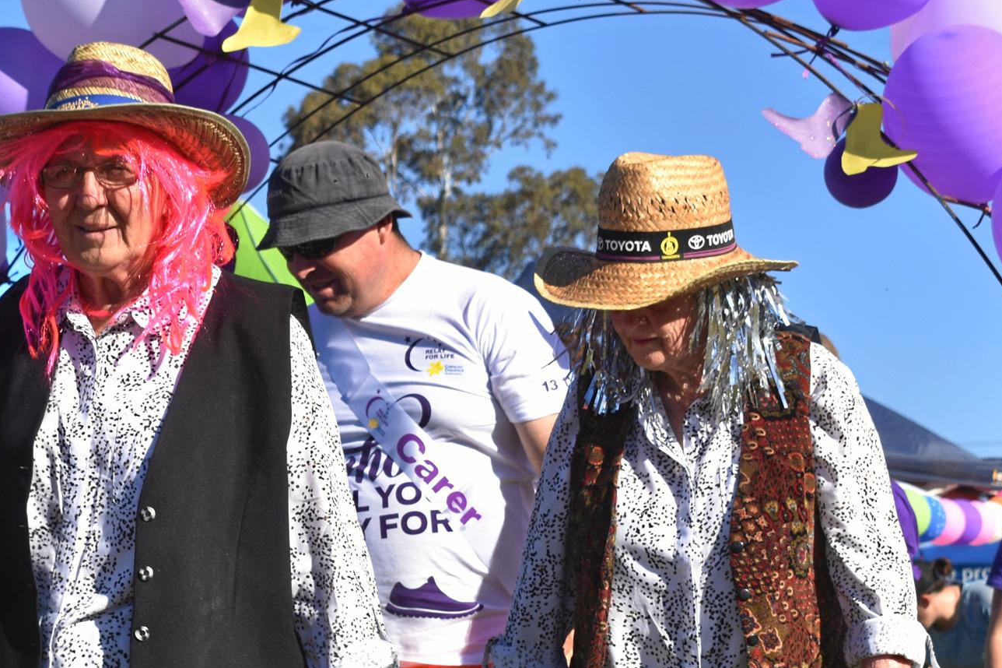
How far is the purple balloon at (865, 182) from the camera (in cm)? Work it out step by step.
Edge pixels: (823, 162), (893, 189)
Actual size: about 18.2 cm
Size in the image = sqrt((893 - 823)^2 + (189 - 162)^2) = 75 px
Focal length: about 2020 px
Distance from the camera = focal length * actual size / size in the image = 2020 * 18.2 / 75 = 490.2 cm
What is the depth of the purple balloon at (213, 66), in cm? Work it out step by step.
Edge pixels: (226, 26), (226, 113)
Actual size: about 23.6 cm
Size in the image = 113 - 26 = 87 px
Distance from the camera = focal length * actual size / size in the image = 2020 * 23.6 / 87 = 548.0 cm
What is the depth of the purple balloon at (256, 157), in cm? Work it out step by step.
Edge pixels: (233, 114), (253, 189)
Actual size: about 22.0 cm
Size in the image = sqrt((253 - 233)^2 + (189 - 114)^2) = 78 px
Distance from the camera = focal length * actual size / size in the image = 2020 * 22.0 / 78 = 569.7 cm
